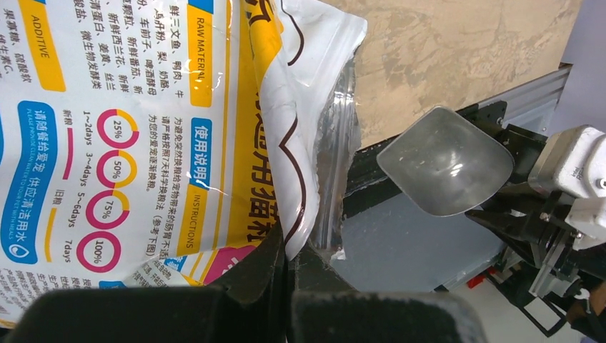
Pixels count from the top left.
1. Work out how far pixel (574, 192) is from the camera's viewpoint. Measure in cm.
Maybe 17 centimetres.
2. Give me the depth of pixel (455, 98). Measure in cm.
Looks like 50 centimetres.
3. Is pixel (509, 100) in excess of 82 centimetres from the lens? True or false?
False.
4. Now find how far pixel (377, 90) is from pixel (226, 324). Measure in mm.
Approximately 409 millimetres.
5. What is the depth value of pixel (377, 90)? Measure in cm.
Roughly 41 centimetres.
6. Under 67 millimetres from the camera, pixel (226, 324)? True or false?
True.
